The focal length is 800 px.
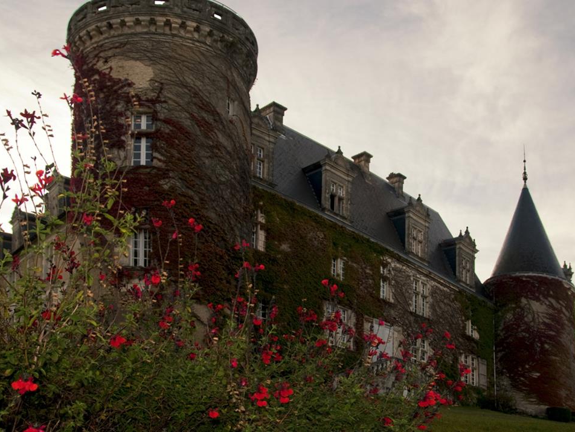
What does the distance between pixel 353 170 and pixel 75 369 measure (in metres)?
26.5

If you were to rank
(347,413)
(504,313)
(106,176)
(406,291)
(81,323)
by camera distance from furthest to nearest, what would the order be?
(504,313) → (406,291) → (106,176) → (347,413) → (81,323)

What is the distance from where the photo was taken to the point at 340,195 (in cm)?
2981

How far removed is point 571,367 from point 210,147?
24.2 m

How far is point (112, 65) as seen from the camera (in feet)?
68.3

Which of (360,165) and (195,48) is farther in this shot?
(360,165)

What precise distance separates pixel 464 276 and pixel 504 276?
2412mm

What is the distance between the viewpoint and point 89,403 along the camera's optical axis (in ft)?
25.6

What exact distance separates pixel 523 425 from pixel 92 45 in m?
17.5

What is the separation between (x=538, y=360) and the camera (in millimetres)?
36578

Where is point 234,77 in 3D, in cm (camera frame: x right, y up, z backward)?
(-147, 386, -2235)

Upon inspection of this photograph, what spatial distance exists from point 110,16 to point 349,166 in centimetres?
1445

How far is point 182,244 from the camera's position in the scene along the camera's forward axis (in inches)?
760

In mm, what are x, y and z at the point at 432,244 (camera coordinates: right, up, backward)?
(6834, -1350, -37797)

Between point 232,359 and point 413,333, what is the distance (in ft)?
75.3

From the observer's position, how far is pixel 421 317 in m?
32.1

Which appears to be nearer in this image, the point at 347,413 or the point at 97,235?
the point at 347,413

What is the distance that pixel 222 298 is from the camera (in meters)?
20.0

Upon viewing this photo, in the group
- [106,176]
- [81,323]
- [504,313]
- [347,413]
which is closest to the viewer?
[81,323]

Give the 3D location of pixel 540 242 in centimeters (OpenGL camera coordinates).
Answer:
(1226, -127, -3890)

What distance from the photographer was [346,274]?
28140mm

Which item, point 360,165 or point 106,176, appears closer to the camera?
point 106,176

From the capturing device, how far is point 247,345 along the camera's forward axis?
33.3 feet
